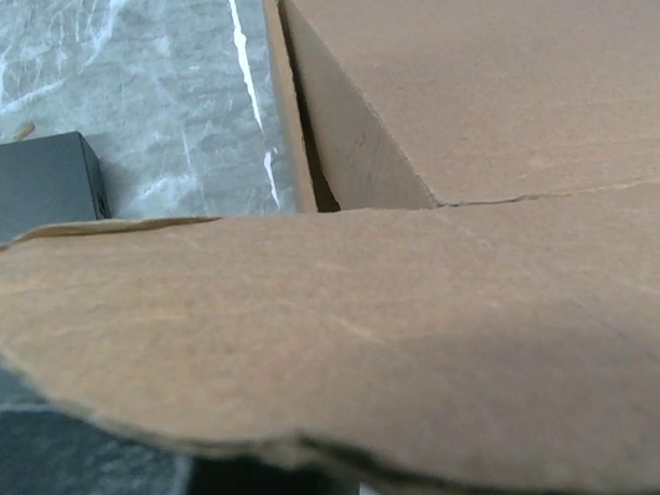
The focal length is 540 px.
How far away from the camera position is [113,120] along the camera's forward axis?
0.862 feet

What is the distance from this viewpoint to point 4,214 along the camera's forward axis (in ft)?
0.727

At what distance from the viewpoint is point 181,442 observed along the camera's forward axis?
3.5 cm

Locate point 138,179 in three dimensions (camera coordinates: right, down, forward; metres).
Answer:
(-0.086, -0.031, 0.256)

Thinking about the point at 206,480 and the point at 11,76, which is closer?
the point at 206,480

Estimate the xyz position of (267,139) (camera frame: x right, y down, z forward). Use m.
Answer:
(-0.029, -0.053, 0.268)

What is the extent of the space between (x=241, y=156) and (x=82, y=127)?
0.236 ft

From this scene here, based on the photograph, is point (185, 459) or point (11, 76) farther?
point (11, 76)

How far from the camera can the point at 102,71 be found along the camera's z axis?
10.62 inches

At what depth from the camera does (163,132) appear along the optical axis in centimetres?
26.4

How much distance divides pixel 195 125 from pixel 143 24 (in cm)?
6.2

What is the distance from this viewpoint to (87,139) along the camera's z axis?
25.9 centimetres

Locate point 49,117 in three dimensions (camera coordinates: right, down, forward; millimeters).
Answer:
(-127, -59, 261)

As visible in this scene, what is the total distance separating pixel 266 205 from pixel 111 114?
0.084 metres

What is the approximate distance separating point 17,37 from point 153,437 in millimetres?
293

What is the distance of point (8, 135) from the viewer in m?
0.256

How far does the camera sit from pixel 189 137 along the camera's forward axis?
264mm

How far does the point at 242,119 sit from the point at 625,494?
25.9cm

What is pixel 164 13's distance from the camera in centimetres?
28.2

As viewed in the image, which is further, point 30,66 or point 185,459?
point 30,66
